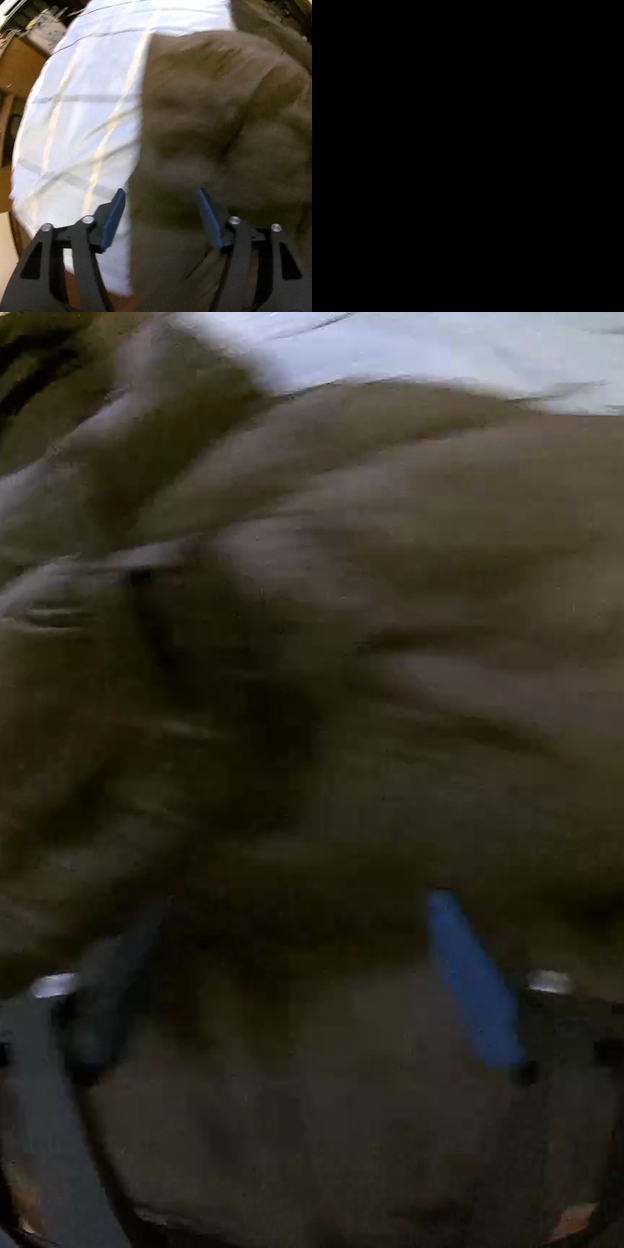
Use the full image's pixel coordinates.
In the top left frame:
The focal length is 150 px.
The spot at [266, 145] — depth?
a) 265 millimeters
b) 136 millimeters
b) 136 millimeters
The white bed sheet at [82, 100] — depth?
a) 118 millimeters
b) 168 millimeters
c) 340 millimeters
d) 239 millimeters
d) 239 millimeters
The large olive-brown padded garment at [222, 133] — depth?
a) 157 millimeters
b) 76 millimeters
a) 157 millimeters
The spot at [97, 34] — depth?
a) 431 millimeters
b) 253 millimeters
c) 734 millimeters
b) 253 millimeters
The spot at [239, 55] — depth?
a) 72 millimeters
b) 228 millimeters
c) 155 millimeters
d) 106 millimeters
c) 155 millimeters
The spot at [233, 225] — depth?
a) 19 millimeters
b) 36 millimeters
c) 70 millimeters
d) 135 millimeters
c) 70 millimeters
